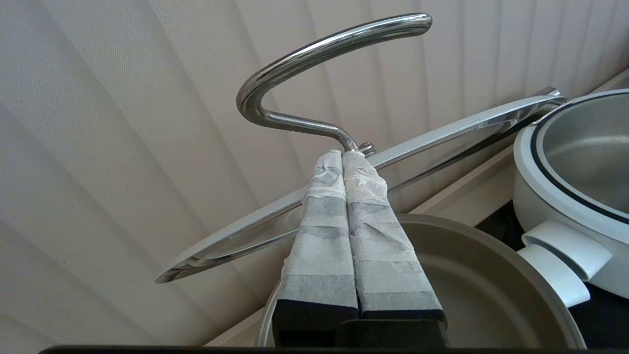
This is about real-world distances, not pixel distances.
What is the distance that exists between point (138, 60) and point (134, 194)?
0.457 ft

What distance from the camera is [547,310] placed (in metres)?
0.310

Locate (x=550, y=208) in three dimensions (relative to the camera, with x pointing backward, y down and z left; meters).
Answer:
(-0.369, 0.033, -0.276)

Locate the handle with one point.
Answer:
(319,49)

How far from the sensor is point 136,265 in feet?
1.248

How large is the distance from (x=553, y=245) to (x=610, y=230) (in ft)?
0.170

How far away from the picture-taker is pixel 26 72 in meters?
0.247

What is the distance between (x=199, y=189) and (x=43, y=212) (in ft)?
0.473

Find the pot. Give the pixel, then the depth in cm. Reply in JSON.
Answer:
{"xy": [491, 275], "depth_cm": 38.7}

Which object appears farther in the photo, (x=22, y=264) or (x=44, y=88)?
(x=22, y=264)

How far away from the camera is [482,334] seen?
0.383 metres

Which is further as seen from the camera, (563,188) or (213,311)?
(213,311)

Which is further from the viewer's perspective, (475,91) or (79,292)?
(475,91)

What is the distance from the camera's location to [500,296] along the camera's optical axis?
0.384 meters

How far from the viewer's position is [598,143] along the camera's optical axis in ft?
1.623

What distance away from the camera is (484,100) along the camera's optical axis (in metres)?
0.518

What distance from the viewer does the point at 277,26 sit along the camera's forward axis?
31.4 cm

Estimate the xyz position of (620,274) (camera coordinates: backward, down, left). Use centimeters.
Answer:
(-34.0, 10.2, -33.1)

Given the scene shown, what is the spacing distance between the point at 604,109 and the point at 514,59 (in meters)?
0.147
